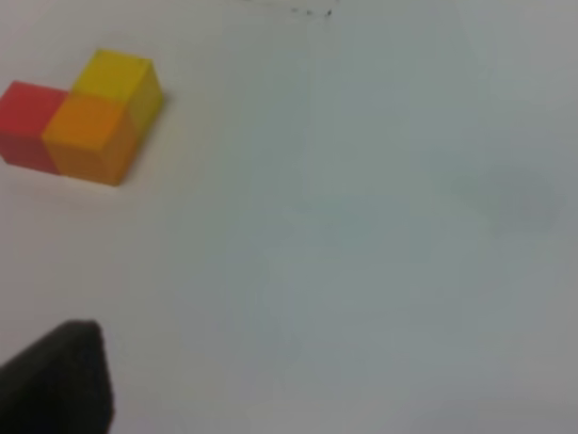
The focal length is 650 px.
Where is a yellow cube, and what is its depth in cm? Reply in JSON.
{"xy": [124, 79], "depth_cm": 44.5}
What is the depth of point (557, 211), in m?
0.432
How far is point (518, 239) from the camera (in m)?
0.419
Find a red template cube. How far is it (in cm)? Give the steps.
Pixel: (29, 106)
Opposite edges: (25, 167), (34, 85)
Apparent span = sqrt((34 - 25)**2 + (167 - 85)**2) = 82 px
True span ~ 5.5 cm
Distance from the camera = focal length * true span / apparent span = 650 * 5.5 / 82 = 43.6 cm
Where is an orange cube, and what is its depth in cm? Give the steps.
Pixel: (91, 135)
Opposite edges: (82, 178), (98, 98)
Apparent span = sqrt((98 - 82)**2 + (178 - 98)**2) = 82 px
True span ~ 5.4 cm
Distance from the camera = focal length * true span / apparent span = 650 * 5.4 / 82 = 42.8 cm
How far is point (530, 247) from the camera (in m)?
0.415
